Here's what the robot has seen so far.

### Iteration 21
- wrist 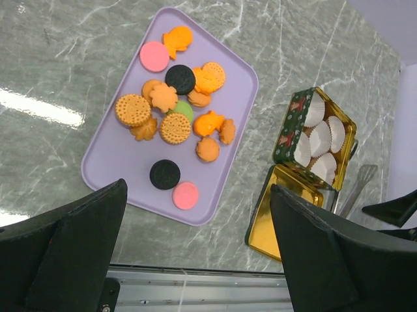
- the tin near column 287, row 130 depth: 20.2 in

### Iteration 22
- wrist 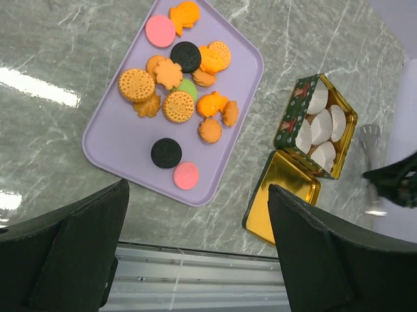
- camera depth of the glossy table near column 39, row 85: 12.0 in
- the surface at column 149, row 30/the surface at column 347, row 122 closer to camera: the surface at column 149, row 30
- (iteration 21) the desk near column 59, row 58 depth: 12.9 in

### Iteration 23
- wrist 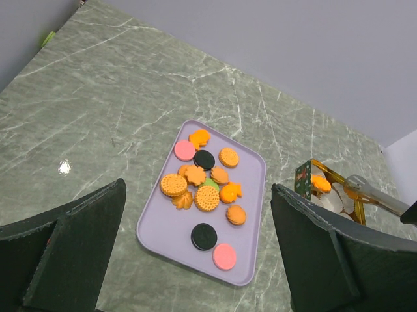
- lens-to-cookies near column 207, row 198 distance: 18.7 in
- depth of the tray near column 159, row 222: 16.9 in
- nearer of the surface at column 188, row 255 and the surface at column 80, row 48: the surface at column 188, row 255

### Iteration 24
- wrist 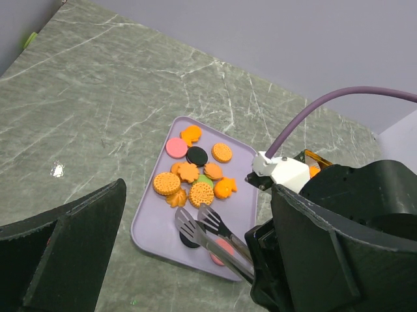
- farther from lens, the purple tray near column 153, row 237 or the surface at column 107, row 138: the surface at column 107, row 138
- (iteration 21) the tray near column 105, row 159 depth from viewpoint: 13.9 in
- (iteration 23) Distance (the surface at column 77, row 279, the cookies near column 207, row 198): 15.1 in
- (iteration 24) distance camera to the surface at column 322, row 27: 27.6 in
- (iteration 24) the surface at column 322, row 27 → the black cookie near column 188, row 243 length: 26.6 in
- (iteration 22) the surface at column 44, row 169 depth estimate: 12.2 in
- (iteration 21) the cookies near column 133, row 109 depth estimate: 14.0 in
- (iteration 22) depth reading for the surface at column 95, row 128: 13.3 in
